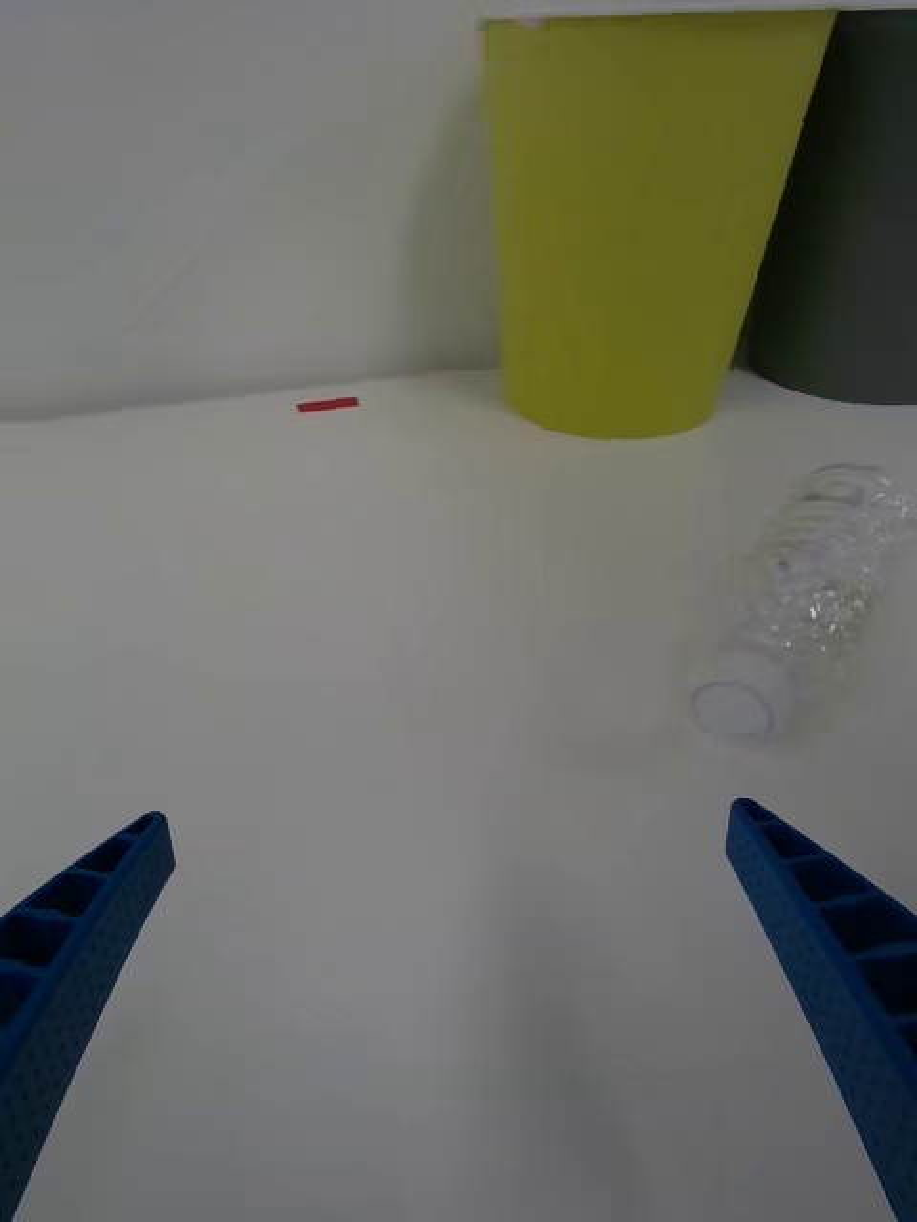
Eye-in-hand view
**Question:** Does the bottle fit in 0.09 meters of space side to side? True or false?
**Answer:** true

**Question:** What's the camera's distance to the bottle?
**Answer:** 0.292 meters

